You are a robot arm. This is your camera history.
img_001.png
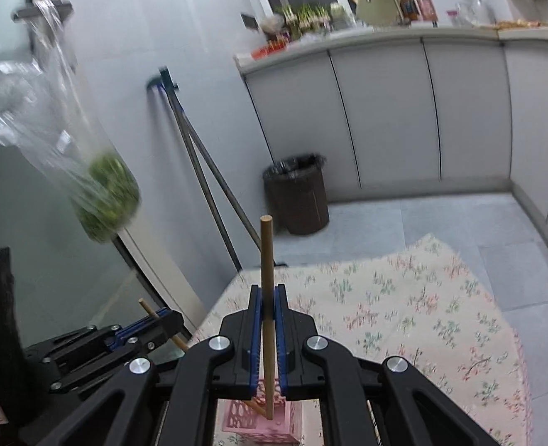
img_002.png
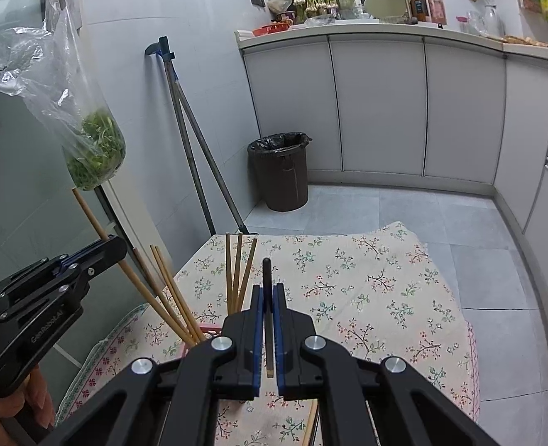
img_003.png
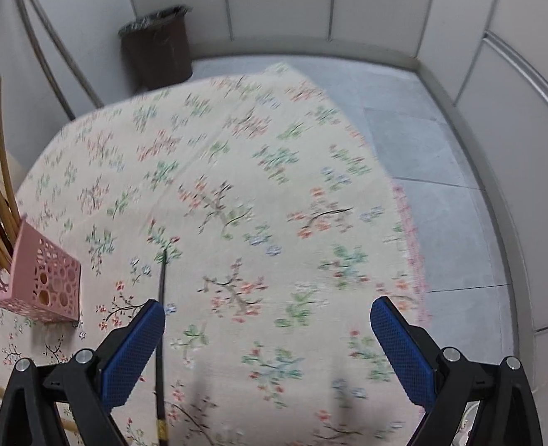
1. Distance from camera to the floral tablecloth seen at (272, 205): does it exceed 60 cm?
No
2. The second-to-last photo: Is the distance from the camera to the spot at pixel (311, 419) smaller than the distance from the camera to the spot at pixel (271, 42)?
Yes
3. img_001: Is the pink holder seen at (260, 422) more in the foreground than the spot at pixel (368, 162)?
Yes
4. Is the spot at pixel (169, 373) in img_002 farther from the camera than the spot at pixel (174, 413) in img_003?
No
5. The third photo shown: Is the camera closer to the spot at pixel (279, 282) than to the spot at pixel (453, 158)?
Yes
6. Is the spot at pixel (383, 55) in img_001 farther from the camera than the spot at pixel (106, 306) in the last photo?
Yes
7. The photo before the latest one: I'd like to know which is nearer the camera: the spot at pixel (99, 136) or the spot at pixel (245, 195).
The spot at pixel (99, 136)
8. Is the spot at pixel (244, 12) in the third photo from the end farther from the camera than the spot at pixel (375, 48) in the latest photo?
Yes
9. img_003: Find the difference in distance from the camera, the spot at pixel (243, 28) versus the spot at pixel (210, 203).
57.3 cm
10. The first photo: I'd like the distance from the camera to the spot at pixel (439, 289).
37.6 cm
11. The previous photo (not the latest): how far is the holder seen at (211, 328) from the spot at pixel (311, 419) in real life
18.7 cm
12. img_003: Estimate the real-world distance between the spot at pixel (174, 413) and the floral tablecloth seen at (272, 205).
21.2 cm
